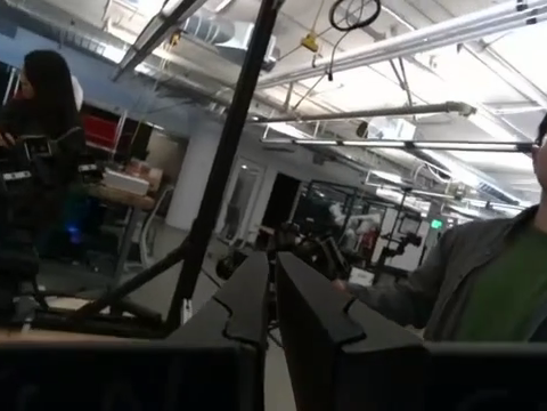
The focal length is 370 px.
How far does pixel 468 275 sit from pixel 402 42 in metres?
2.719

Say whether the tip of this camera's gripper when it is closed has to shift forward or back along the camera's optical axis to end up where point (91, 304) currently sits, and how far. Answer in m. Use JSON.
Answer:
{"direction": "forward", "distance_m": 0.675}

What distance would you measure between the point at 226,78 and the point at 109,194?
9.650ft

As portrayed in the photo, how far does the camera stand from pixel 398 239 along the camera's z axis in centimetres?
426.0

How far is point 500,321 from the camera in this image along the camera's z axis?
0.752 metres

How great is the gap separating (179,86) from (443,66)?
3.416 m

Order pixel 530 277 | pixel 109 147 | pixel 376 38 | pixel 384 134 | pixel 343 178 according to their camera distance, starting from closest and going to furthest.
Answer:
pixel 530 277
pixel 376 38
pixel 109 147
pixel 384 134
pixel 343 178

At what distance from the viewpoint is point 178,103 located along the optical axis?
5.321m

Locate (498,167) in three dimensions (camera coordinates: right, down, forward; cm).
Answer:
(304.7, -51.9, 526.8)

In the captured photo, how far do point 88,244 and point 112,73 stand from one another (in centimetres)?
283.6

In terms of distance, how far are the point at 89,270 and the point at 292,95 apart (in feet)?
11.104

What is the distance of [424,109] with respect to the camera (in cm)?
401.9

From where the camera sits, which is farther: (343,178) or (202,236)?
(343,178)

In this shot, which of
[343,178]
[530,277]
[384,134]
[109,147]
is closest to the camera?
[530,277]

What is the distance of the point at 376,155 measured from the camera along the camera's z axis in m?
5.643

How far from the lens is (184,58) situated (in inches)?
176.72

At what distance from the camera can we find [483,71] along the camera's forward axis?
3523 millimetres

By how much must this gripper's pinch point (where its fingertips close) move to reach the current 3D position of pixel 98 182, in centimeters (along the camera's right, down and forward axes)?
(-33.5, -6.5, 56.8)

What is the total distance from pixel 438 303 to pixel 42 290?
0.916m

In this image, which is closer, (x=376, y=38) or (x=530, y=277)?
(x=530, y=277)

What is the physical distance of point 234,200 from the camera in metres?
5.587

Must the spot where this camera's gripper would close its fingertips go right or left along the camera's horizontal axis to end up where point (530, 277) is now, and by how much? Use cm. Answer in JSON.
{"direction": "right", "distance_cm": 49.4}

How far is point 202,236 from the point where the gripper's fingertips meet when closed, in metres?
0.769

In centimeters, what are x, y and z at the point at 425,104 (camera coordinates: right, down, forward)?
(161.0, -107.6, 408.1)

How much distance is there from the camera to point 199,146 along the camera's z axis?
554.9 centimetres

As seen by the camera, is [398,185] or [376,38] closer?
[376,38]

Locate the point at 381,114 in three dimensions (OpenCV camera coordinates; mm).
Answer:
(1273, -1083, 4538)
